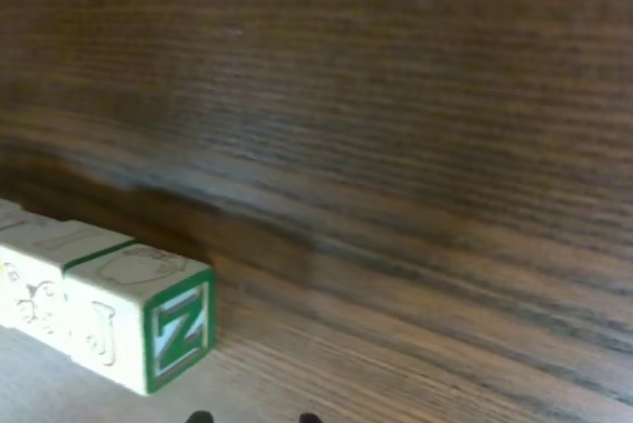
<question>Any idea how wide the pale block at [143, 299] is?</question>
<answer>4 cm wide.</answer>
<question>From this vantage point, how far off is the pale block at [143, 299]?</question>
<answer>It's roughly 12 cm from the lens.</answer>
